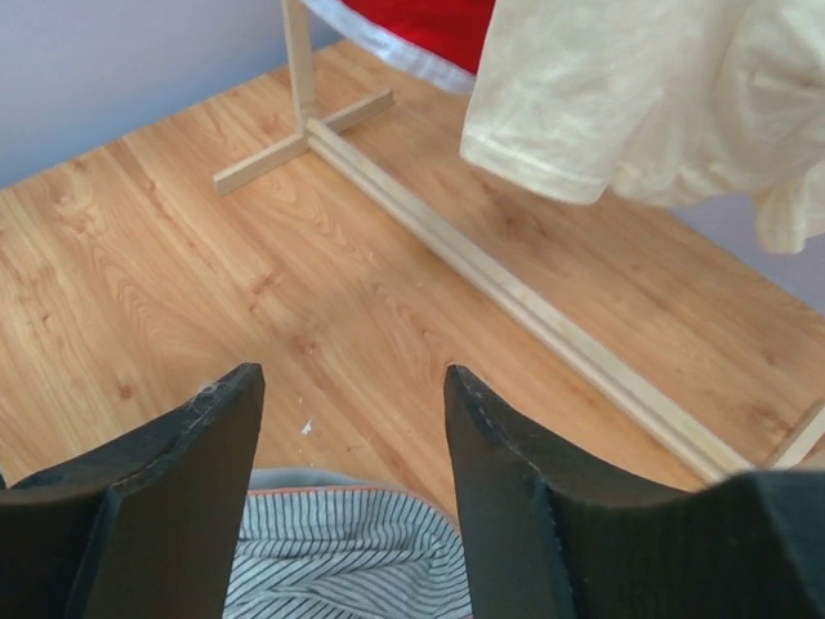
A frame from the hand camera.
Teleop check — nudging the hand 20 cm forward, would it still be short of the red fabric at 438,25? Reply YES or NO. YES.
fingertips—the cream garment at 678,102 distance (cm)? 23.7
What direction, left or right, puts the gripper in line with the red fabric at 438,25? right
